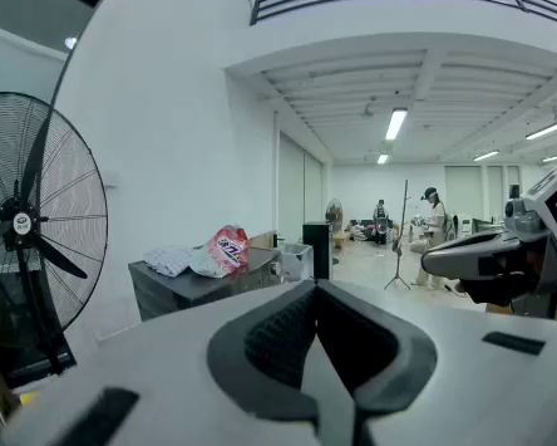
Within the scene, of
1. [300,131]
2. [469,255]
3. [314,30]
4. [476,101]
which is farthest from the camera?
[300,131]

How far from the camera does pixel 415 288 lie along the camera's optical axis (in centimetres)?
249.5

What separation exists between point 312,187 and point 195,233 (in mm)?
3807

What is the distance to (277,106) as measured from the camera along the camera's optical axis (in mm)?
2452

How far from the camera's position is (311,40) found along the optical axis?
1.076 m

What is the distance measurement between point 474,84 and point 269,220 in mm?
3373

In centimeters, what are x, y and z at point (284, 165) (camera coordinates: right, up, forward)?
(8.4, 102.4, 326.8)

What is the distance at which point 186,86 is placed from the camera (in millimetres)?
1182

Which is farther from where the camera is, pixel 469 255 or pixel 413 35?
pixel 413 35

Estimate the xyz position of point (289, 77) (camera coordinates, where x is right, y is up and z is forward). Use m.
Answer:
(0.073, 1.795, 1.927)

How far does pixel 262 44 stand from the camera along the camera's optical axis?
4.157ft

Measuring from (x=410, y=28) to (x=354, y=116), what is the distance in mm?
2185

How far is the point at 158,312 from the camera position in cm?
69.6

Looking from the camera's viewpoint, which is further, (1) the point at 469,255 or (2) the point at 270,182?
(2) the point at 270,182

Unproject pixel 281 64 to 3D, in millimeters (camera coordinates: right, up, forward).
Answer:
(-25, 1466, 1405)

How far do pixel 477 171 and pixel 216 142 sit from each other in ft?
23.419

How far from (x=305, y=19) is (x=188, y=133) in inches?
55.50

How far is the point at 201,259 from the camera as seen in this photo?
2.444 ft

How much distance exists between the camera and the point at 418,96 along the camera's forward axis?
163.6 centimetres

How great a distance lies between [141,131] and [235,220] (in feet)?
3.827

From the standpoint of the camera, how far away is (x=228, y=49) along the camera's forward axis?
1.427 m

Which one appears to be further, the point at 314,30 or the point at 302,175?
the point at 302,175

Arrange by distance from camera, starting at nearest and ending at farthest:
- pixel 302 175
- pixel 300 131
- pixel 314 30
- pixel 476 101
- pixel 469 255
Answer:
pixel 469 255, pixel 314 30, pixel 476 101, pixel 300 131, pixel 302 175
